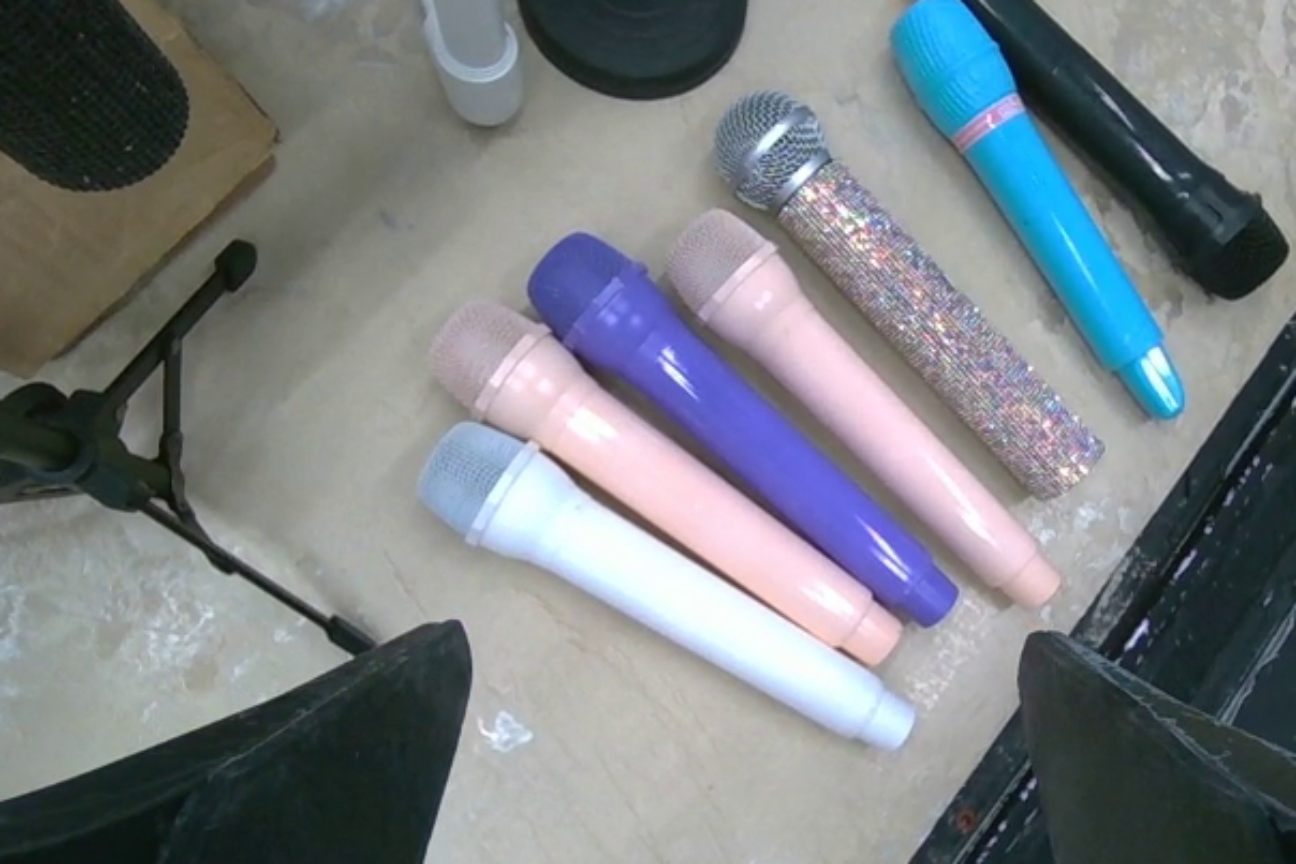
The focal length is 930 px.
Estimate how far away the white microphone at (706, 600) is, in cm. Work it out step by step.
True span: about 22.9 cm
Endpoints: (429, 457), (911, 706)
Apparent span = sqrt((911 - 429)^2 + (706 - 457)^2) = 543 px
Distance = focal length * true span / apparent span = 930 * 22.9 / 543 = 39.2 cm
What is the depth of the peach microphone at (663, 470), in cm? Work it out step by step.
True span: about 22.3 cm
Endpoints: (443, 329), (889, 616)
Apparent span = sqrt((889 - 443)^2 + (616 - 329)^2) = 530 px
Distance = focal length * true span / apparent span = 930 * 22.3 / 530 = 39.1 cm
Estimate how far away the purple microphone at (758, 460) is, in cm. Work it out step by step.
True span: about 23.1 cm
Endpoints: (548, 251), (923, 625)
Apparent span = sqrt((923 - 548)^2 + (625 - 251)^2) = 530 px
Distance = focal length * true span / apparent span = 930 * 23.1 / 530 = 40.5 cm
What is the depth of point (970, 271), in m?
0.468
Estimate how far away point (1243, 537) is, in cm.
47.7
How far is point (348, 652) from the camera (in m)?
0.390
